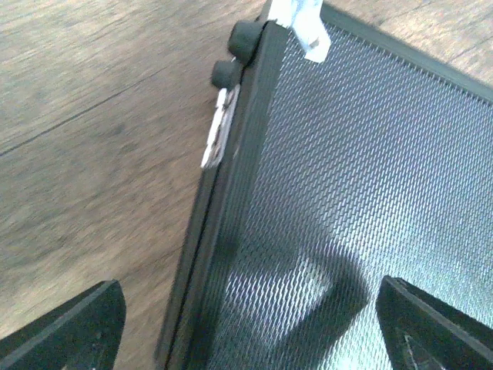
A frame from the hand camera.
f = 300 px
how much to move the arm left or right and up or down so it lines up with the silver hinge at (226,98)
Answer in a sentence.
Jog 0.4 inches to the left and 2.1 inches up.
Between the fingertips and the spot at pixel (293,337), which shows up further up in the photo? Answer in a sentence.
In the photo, the fingertips appear further up.
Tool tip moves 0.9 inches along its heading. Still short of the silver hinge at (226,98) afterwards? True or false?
true
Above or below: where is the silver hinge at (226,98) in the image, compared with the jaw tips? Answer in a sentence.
The silver hinge at (226,98) appears above the jaw tips in the image.
